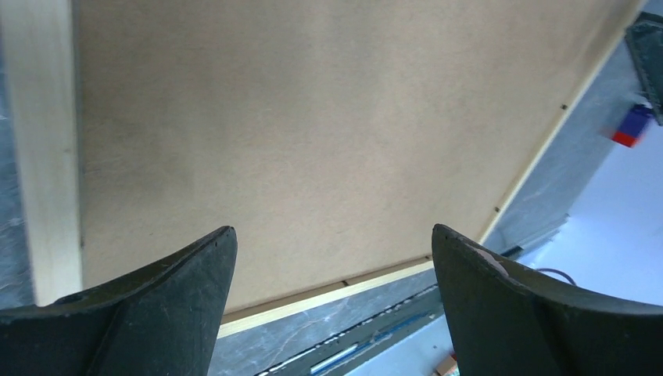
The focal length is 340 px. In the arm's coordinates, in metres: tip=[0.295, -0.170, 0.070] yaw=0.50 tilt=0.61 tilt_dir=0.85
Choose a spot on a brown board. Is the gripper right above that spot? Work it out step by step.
Brown board: pixel (330, 124)
Going straight down, the gripper lands at: (279, 172)
Error right in the picture: about 0.032 m
Error up in the picture: about 0.020 m
Picture right, in the arm's axes = (cos(yaw), sin(yaw)) = (cos(0.50), sin(0.50)) = (0.878, 0.479)
Picture up, in the arm's axes = (-sin(yaw), cos(yaw)) = (-0.479, 0.878)
Move = error right * picture right + error up * picture up = 0.032 * (0.878, 0.479) + 0.020 * (-0.479, 0.878) = (0.019, 0.033) m
Goal = tip + move = (0.295, -0.170) + (0.019, 0.033) = (0.314, -0.137) m
Length of the move = sqrt(0.019^2 + 0.033^2) = 0.038 m
Lined up (within 0.02 m)? 0.038 >= 0.02, so no
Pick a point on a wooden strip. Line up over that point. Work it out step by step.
Wooden strip: pixel (35, 19)
Going straight down, the gripper lands at: (279, 172)
Error right in the picture: about -0.069 m
Error up in the picture: about 0.086 m
Picture right, in the arm's axes = (cos(yaw), sin(yaw)) = (cos(0.50), sin(0.50)) = (0.878, 0.479)
Picture up, in the arm's axes = (-sin(yaw), cos(yaw)) = (-0.479, 0.878)
Move = error right * picture right + error up * picture up = -0.069 * (0.878, 0.479) + 0.086 * (-0.479, 0.878) = (-0.102, 0.042) m
Goal = tip + move = (0.295, -0.170) + (-0.102, 0.042) = (0.193, -0.128) m
Length of the move = sqrt((-0.102)^2 + 0.042^2) = 0.110 m
Lined up before moving (within 0.02 m)? 0.110 >= 0.02, so no
